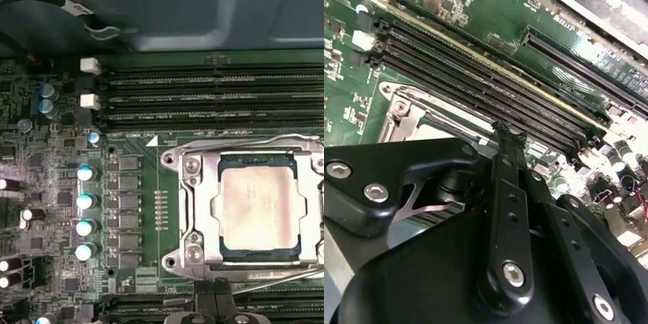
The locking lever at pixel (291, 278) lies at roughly 17.8 centimeters from the camera.
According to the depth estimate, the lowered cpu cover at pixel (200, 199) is 18.4 centimeters from the camera.
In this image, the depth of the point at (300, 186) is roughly 17.8 centimeters.
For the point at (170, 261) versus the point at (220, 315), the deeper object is the point at (170, 261).
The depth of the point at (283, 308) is 17.6 centimeters.
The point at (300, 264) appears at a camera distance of 17.5 centimeters.
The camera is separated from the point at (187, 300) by 18.0 centimeters.
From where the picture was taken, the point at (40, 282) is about 18.9 centimeters away.
